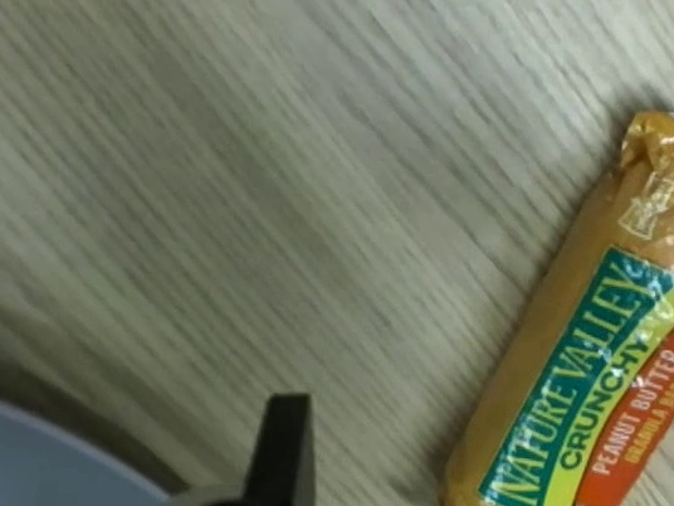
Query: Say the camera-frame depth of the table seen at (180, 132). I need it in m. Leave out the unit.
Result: 0.200
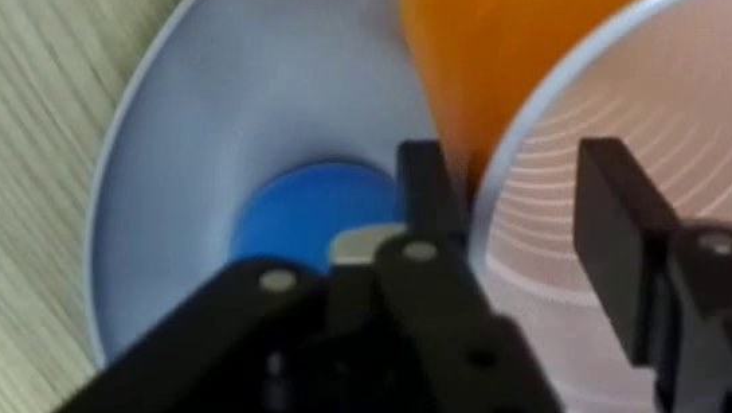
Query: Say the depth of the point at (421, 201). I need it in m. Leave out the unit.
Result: 0.148
